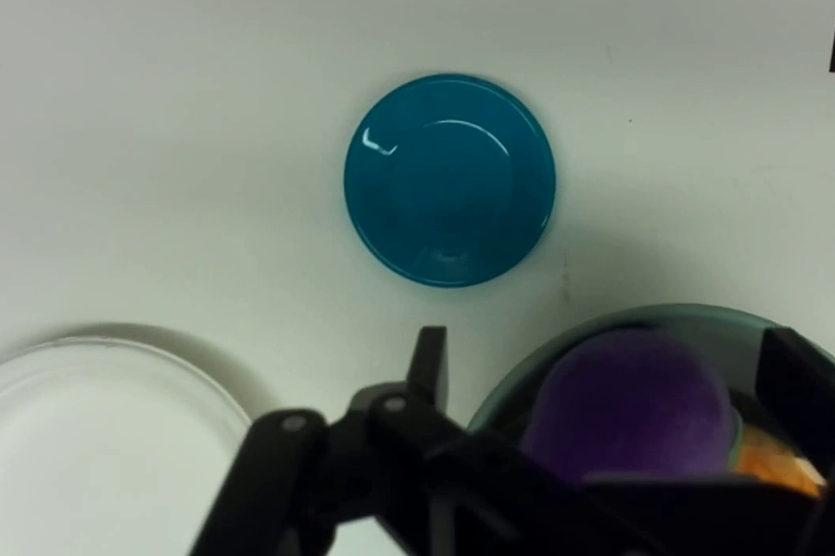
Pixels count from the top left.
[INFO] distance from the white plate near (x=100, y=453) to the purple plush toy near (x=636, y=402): 0.263 meters
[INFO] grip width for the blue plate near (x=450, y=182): 0.101 meters
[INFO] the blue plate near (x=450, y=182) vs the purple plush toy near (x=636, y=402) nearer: the purple plush toy
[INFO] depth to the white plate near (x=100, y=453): 0.281 meters
